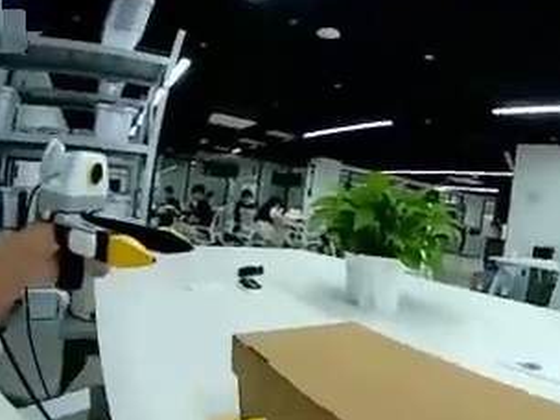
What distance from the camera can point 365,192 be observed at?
0.905 metres

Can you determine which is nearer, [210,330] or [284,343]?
[284,343]

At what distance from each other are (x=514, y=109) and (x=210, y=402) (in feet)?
14.372

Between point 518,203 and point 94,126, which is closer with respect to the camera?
point 94,126

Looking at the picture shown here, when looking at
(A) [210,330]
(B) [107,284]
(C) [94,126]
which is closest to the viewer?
(A) [210,330]

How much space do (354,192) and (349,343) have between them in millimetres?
603

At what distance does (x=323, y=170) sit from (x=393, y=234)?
15.648 ft

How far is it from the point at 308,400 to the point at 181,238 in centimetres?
24.3

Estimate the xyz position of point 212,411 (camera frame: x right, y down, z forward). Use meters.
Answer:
(-0.086, 0.208, 0.376)

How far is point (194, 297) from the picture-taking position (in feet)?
2.866

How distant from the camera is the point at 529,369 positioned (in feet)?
1.624

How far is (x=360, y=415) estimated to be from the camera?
218 mm

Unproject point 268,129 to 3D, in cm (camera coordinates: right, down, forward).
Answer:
(-22.6, -122.3, 593.8)

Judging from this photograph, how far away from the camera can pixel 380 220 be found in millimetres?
866

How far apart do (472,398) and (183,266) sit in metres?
1.127

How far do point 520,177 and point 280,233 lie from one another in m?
3.288

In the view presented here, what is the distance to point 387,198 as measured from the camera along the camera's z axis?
2.867ft

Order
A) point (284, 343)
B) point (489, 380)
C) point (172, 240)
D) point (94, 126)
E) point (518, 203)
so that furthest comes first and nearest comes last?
point (518, 203), point (94, 126), point (172, 240), point (284, 343), point (489, 380)

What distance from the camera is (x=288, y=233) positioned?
5209 millimetres

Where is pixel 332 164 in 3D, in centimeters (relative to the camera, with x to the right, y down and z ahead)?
(74.7, -65.3, 558.4)

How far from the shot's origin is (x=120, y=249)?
0.344 m

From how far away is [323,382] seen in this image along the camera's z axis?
269 mm

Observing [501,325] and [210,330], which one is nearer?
[210,330]
